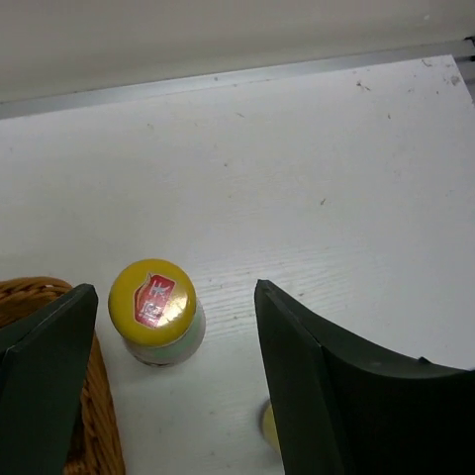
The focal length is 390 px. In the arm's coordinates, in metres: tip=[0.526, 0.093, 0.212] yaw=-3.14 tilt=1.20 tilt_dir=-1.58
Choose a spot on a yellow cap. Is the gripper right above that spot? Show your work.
Yellow cap: at (153, 295)
Spot straight below the gripper: (174, 291)
Error right in the picture ≈ -0.007 m
Error up in the picture ≈ -0.002 m
Picture right, in the arm's axes = (cos(yaw), sin(yaw)) = (cos(-3.14), sin(-3.14)) = (-1.000, -0.002)
Picture up, in the arm's axes = (-sin(yaw), cos(yaw)) = (0.002, -1.000)
Move = error right × picture right + error up × picture up = -0.007 × (-1.000, -0.002) + (-0.002) × (0.002, -1.000) = (0.007, 0.002) m
Goal = tip + move = (0.526, 0.093) + (0.007, 0.002) = (0.533, 0.095) m
Length of the move = √(0.007² + 0.002²) = 0.007 m
Lined up (within 0.02 m)? 0.007 < 0.02, so yes
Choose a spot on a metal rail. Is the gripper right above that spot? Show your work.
Metal rail: at (167, 89)
Spot straight below the gripper: (174, 291)
Error right in the picture ≈ -0.011 m
Error up in the picture ≈ 0.244 m
Picture right, in the arm's axes = (cos(yaw), sin(yaw)) = (cos(-3.14), sin(-3.14)) = (-1.000, -0.002)
Picture up, in the arm's axes = (-sin(yaw), cos(yaw)) = (0.002, -1.000)
Move = error right × picture right + error up × picture up = -0.011 × (-1.000, -0.002) + 0.244 × (0.002, -1.000) = (0.011, -0.244) m
Goal = tip + move = (0.526, 0.093) + (0.011, -0.244) = (0.537, -0.151) m
Length of the move = √(0.011² + (-0.244)²) = 0.244 m
Lined up (within 0.02 m)? 0.244 ≥ 0.02, so no
